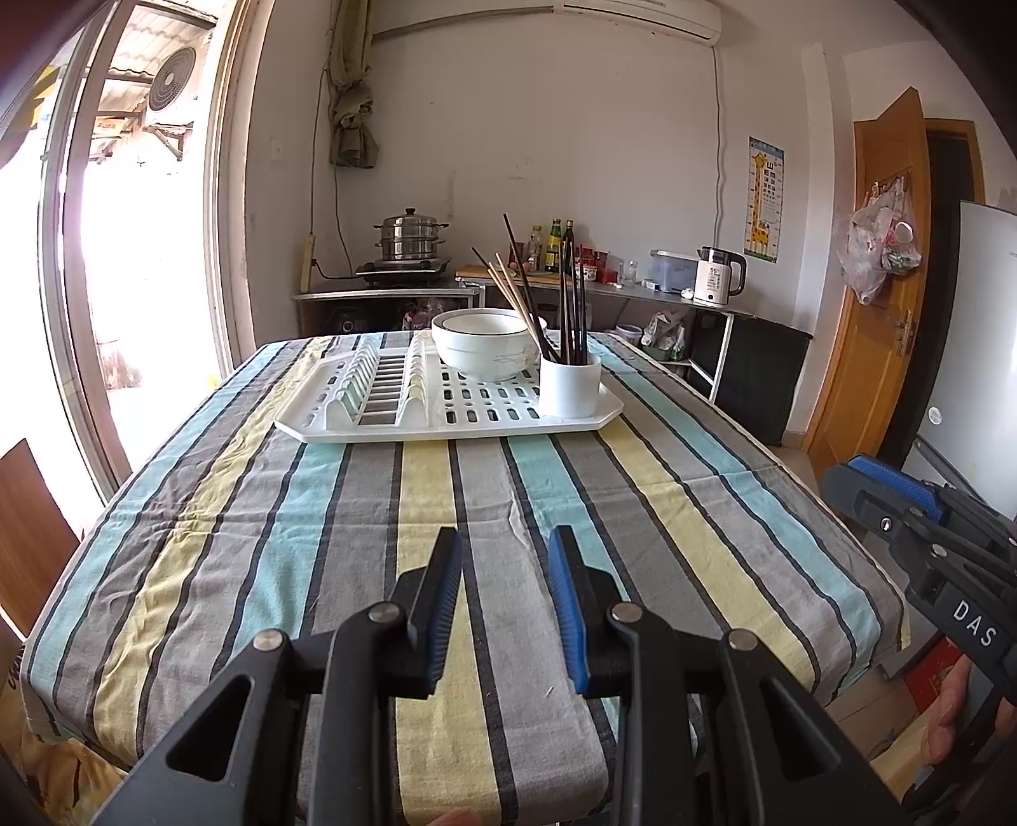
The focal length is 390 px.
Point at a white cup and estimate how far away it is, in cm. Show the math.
Pixel: (570, 388)
Endpoints: (540, 385), (599, 388)
Size in the image = sqrt((599 - 540)^2 + (388 - 385)^2) = 59 px
Real size: about 6.4 cm
Distance = focal length * real size / size in the image = 390 * 6.4 / 59 = 42.3 cm
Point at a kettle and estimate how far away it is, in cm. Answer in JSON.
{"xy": [715, 291], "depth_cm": 127.5}
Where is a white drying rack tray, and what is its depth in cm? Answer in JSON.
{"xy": [368, 394], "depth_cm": 46.1}
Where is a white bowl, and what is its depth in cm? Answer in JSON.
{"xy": [485, 342], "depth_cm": 45.1}
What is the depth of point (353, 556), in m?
0.24
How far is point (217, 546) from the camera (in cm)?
23.1
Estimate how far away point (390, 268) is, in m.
1.32
